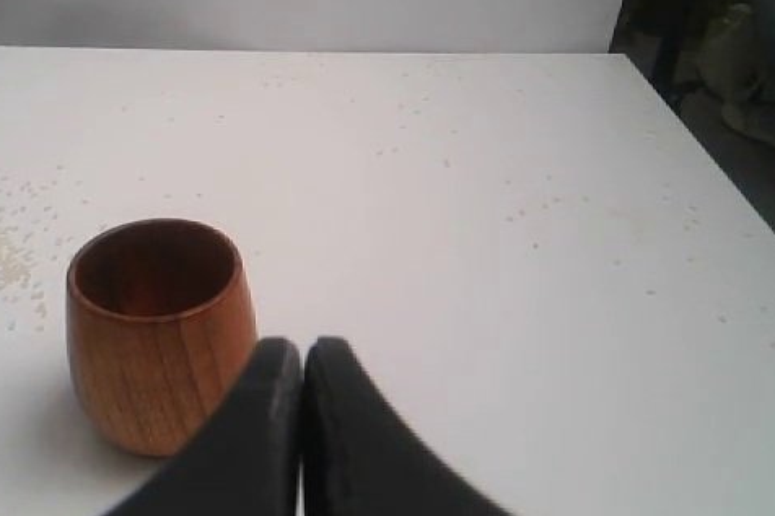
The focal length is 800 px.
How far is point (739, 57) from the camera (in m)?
2.49
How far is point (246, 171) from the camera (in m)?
0.52
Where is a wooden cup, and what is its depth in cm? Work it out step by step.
Position in the image: (158, 301)
Endpoints: (161, 220), (161, 454)
Span in pixels = 454 - 220 = 234 px
Actual span ≈ 9.7 cm
Depth = focal length · actual span / span in pixels = 800 · 9.7 / 234 = 33.2 cm
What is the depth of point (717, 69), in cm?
256.0
